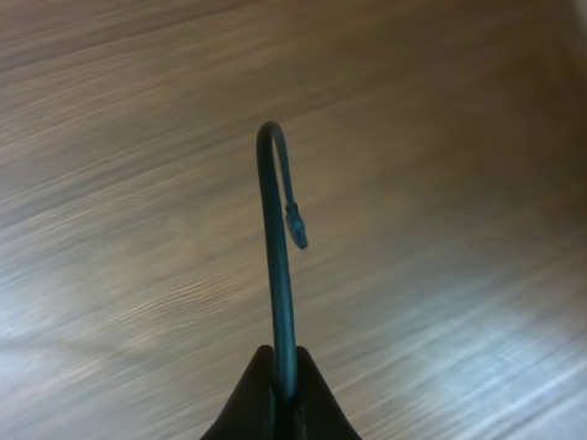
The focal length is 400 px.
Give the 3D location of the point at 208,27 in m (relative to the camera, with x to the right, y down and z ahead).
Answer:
(-0.082, -0.186, 0.379)

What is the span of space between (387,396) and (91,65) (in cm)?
42.9

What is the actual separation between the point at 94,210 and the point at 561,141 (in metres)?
0.494

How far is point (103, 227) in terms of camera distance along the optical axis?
358mm

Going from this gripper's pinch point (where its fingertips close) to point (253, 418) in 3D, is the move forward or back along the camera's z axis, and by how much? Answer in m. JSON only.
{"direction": "back", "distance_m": 0.034}

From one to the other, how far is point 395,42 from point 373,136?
103 mm

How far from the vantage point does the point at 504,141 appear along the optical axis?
0.431m

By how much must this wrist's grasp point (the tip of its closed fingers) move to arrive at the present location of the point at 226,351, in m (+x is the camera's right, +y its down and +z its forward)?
(-0.061, 0.090, 0.280)

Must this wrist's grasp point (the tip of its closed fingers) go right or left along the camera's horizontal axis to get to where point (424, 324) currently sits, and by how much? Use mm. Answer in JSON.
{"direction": "right", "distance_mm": 137}

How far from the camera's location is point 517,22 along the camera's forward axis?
0.439 meters

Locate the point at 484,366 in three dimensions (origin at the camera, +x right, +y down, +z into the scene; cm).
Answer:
(20.1, 15.4, 42.0)

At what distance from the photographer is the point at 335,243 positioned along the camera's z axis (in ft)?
1.298

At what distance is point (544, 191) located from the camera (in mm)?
438

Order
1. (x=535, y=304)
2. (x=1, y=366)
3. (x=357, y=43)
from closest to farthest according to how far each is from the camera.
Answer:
(x=1, y=366) < (x=357, y=43) < (x=535, y=304)

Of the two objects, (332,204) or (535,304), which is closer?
(332,204)

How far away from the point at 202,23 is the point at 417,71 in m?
0.224

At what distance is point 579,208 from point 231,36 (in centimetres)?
41.7

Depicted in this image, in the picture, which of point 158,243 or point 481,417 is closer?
point 158,243

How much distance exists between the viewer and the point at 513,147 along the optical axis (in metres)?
0.433

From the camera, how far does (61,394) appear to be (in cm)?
34.8

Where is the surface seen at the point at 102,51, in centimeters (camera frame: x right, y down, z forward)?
(-17.8, -15.7, 36.2)

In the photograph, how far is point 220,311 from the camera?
37.4 centimetres

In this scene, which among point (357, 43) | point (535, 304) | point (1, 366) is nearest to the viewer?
point (1, 366)

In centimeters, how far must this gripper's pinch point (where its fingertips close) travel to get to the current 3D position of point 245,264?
28.8

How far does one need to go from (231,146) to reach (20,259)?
0.216 metres

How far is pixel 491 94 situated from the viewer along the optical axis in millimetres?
430

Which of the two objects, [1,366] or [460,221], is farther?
[460,221]
